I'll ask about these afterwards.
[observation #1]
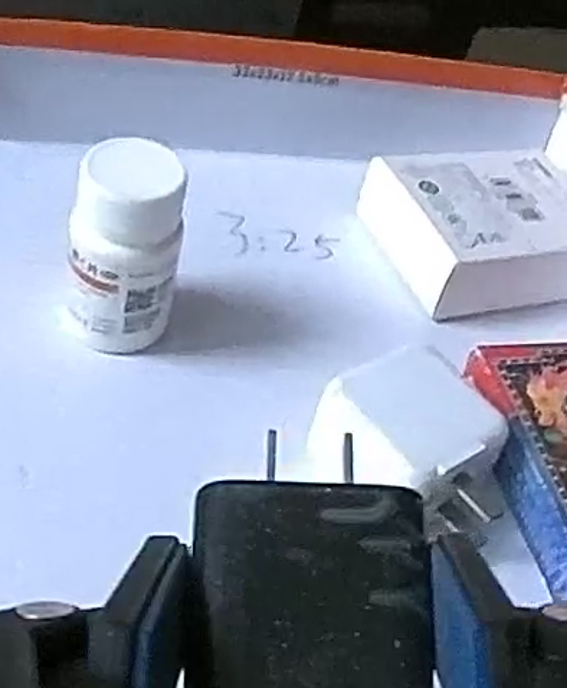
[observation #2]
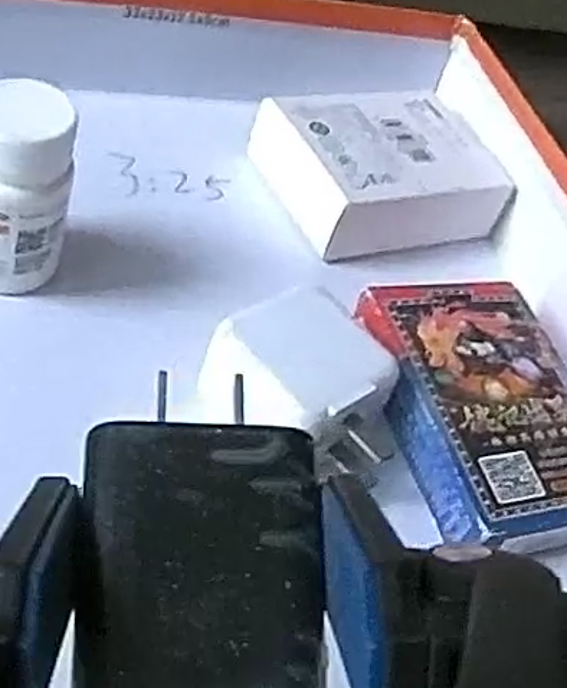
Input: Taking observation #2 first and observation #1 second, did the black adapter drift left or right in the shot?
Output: Right.
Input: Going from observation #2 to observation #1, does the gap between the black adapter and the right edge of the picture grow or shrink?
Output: Shrink.
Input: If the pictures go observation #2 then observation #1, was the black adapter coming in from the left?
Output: Yes.
